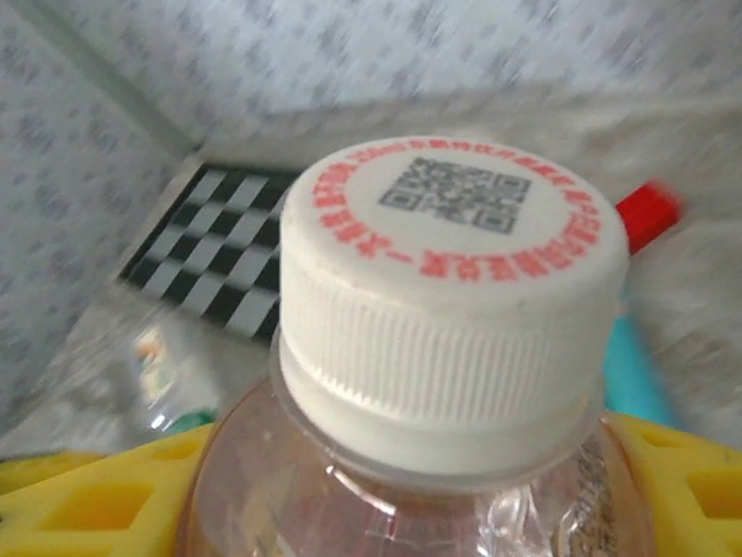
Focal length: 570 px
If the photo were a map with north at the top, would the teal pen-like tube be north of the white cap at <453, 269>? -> no
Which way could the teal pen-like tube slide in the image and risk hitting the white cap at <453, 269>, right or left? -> left
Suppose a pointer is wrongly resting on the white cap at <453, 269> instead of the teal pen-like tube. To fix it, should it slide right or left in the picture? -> right
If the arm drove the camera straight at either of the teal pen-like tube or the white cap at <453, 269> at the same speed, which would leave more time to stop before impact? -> the teal pen-like tube
